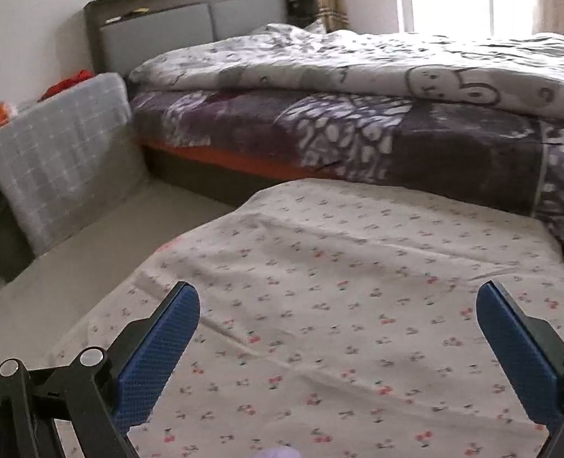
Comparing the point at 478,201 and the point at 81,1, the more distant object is the point at 81,1.
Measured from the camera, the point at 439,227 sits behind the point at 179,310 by 13.5 inches.
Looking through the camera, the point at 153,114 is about 46.8 inches away.
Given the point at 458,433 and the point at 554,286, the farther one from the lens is the point at 554,286.
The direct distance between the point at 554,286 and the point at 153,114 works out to 51.1 inches.
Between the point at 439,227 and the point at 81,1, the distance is 76.1 inches.
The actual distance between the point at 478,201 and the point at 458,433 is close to 15.6 inches.
